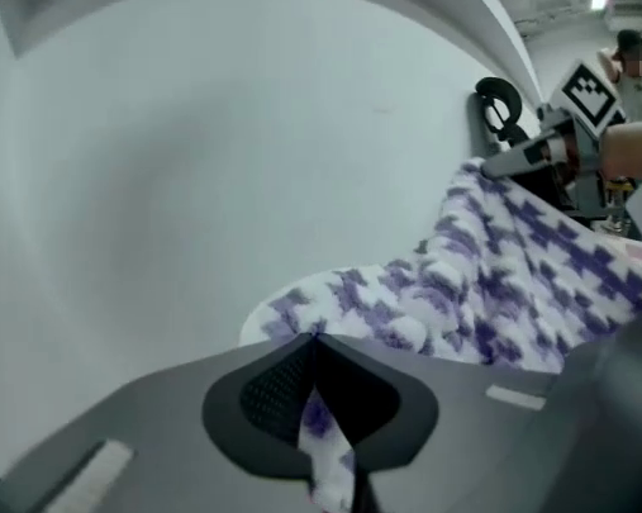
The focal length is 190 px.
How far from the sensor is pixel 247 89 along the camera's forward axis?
177 millimetres

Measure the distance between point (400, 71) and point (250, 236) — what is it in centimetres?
42.9

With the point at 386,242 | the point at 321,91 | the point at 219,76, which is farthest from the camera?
the point at 386,242

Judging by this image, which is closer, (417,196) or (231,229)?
(231,229)

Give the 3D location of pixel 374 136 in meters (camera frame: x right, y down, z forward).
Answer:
(0.090, -0.196, 0.275)

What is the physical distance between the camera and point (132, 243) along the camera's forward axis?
0.536 feet

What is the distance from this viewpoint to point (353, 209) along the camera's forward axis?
28.6 centimetres

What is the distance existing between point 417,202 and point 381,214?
4.06 inches

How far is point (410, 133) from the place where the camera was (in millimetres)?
312

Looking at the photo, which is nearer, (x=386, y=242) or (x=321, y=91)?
(x=321, y=91)

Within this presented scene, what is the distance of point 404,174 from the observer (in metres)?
0.322

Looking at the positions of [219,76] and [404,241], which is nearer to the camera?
[219,76]

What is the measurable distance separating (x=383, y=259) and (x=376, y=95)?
290mm

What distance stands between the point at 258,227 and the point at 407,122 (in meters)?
0.338

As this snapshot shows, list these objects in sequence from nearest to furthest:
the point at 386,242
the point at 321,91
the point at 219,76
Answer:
the point at 219,76, the point at 321,91, the point at 386,242

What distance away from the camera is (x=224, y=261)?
0.219m

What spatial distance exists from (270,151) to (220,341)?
0.855 feet

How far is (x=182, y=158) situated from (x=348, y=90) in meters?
0.260

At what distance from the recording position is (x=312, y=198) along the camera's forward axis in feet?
0.826

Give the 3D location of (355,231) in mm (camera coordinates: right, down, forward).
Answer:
(54, -39, 295)

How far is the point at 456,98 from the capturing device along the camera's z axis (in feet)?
1.223

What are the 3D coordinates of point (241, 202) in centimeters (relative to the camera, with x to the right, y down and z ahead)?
(-9.5, -6.4, 21.2)

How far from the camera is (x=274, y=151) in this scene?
21.4 cm
